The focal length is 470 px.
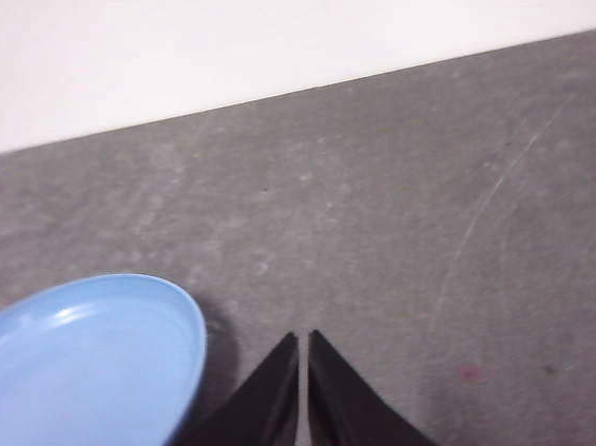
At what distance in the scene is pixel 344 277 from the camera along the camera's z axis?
1.073ft

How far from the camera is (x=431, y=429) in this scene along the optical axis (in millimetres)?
221

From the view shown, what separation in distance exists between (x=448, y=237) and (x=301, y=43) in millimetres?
433

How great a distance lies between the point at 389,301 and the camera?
0.980ft

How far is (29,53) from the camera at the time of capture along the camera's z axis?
0.689m

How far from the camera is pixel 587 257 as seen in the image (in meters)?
0.291

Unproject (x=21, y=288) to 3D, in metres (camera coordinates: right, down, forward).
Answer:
(-0.238, 0.057, 0.412)

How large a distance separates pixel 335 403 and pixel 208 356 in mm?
224

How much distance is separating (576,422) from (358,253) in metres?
0.172

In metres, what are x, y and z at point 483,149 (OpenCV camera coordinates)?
(0.169, -0.067, 0.434)

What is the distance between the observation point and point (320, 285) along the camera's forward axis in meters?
0.326

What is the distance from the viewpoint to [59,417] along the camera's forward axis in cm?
27.7

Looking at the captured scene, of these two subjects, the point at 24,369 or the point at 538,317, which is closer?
the point at 538,317

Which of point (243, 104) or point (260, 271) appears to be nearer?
point (260, 271)

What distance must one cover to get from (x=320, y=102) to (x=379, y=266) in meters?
0.366

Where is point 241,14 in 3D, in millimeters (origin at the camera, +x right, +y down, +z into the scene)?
(-77, -282, 652)

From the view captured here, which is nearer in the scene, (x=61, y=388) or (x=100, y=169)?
(x=61, y=388)

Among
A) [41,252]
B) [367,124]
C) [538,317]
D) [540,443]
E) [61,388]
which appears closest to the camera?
[540,443]

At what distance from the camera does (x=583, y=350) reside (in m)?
0.238

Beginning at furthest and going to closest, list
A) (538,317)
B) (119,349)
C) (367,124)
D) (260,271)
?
(367,124) > (260,271) > (119,349) > (538,317)

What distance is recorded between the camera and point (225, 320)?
1.046 feet

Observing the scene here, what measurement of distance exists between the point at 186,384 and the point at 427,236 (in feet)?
0.633

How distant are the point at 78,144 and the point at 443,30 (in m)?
0.548
